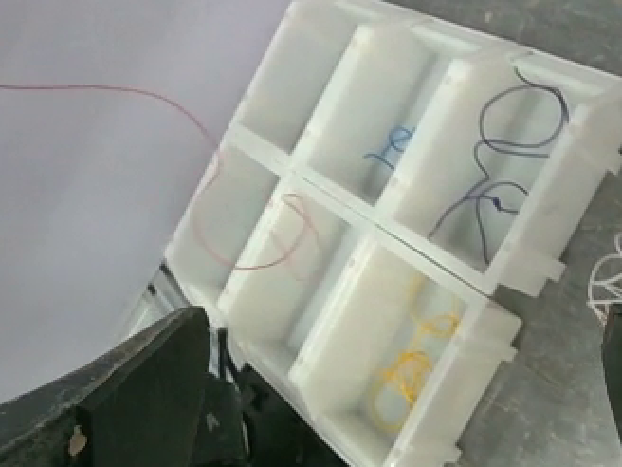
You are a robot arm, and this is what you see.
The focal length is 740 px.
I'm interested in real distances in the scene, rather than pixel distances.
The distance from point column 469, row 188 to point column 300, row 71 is 249 mm.
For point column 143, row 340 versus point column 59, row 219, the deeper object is point column 59, row 219.
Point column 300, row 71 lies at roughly 754 mm from the camera.
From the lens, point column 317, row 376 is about 591 mm away.
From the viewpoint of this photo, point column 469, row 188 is 589 mm away.
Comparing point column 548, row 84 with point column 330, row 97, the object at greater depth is point column 330, row 97.
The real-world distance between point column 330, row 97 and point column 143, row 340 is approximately 541 mm.
